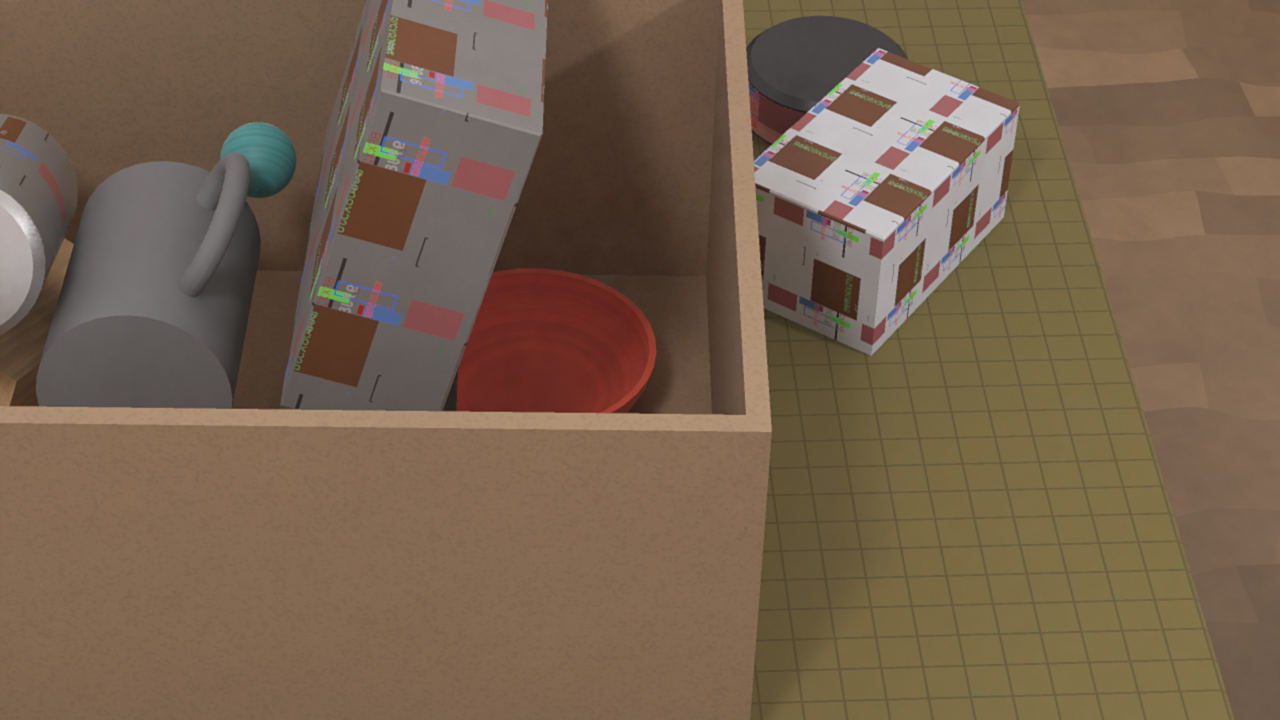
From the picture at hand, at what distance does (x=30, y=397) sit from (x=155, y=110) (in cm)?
16.2

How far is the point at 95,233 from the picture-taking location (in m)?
1.091

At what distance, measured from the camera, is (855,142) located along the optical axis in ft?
4.119

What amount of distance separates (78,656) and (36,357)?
14.7cm

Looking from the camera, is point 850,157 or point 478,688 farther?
point 850,157

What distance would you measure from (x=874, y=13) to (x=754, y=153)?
146 millimetres

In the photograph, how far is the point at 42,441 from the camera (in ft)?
3.135

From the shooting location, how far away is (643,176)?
4.086 feet

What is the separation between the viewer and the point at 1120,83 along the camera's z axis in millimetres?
2486

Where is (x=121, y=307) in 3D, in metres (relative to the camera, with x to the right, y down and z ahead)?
(-0.198, -0.020, 1.037)

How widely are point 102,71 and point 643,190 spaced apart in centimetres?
25.0

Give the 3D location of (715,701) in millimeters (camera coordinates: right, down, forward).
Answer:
(29, 132, 1048)

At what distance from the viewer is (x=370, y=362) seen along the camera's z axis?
1.021 meters

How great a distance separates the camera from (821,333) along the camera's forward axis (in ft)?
4.127

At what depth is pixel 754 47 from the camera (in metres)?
1.373

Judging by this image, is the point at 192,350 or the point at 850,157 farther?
the point at 850,157

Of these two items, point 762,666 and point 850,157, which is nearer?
point 762,666
